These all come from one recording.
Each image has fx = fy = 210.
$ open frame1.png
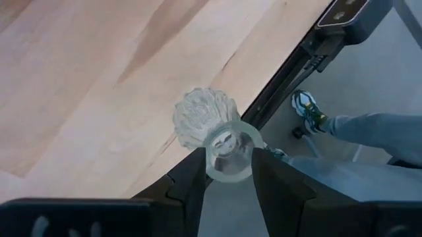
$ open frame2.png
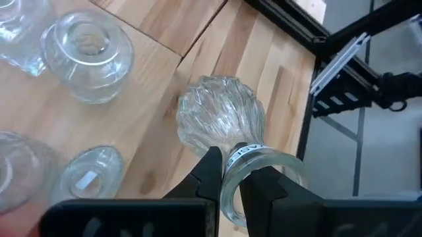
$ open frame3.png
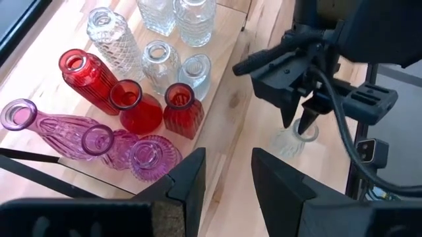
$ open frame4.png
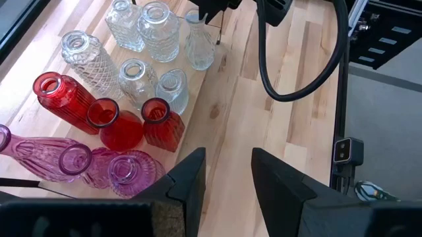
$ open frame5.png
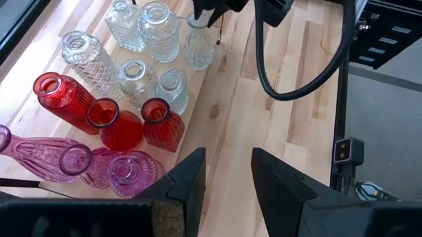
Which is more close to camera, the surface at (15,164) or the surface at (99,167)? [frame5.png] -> The surface at (99,167)
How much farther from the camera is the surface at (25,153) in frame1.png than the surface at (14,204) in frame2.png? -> 2.3in
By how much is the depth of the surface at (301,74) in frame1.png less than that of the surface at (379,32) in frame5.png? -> 15.2in
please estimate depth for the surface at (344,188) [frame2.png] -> 69.8in
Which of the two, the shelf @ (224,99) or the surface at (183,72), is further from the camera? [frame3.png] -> The shelf @ (224,99)
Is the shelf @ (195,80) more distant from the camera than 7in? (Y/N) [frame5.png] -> Y
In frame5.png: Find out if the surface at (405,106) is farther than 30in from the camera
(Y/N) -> Y
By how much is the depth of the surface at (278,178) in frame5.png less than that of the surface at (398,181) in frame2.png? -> 82.1in
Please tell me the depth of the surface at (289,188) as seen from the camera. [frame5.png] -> 2.6in
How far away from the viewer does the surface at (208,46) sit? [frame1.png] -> 8.5in
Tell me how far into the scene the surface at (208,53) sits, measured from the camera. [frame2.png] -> 15.2in
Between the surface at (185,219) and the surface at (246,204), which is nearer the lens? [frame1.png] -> The surface at (185,219)
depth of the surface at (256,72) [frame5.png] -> 19.1in
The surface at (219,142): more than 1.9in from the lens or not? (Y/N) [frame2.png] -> Y
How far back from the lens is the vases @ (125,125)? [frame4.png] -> 12.6in
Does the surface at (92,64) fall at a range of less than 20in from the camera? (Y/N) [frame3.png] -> Y
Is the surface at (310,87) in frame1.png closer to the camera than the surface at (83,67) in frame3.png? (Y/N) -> N
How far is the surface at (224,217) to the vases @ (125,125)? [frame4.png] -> 9.1in
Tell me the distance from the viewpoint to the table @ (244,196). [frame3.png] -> 15.1in
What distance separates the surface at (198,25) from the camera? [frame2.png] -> 15.3in
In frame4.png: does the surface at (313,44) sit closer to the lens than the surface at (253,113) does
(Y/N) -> N
